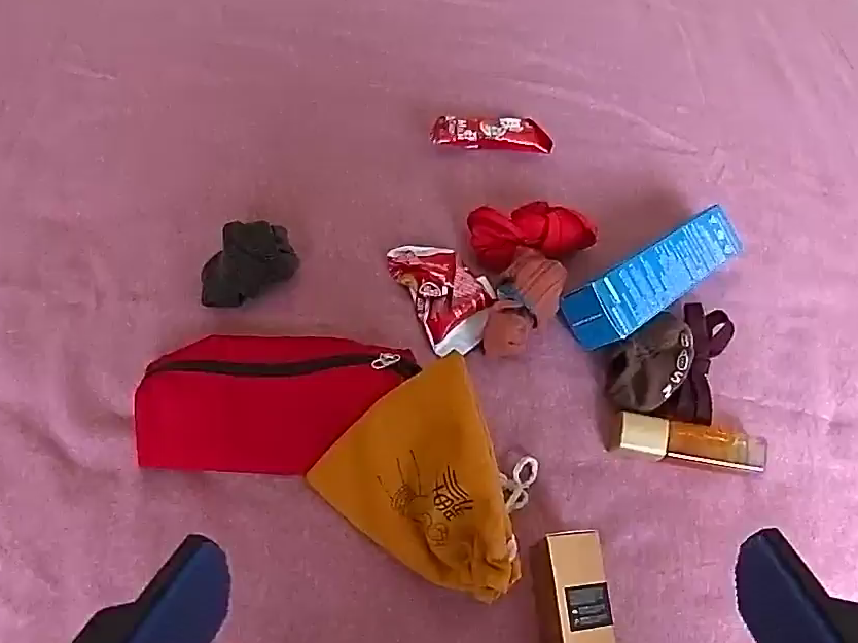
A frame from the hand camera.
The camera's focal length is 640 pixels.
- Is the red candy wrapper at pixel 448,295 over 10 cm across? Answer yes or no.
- no
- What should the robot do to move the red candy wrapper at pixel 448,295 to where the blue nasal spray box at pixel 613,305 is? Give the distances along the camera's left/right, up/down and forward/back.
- right by 11.7 cm, down by 0.8 cm, back by 2.3 cm
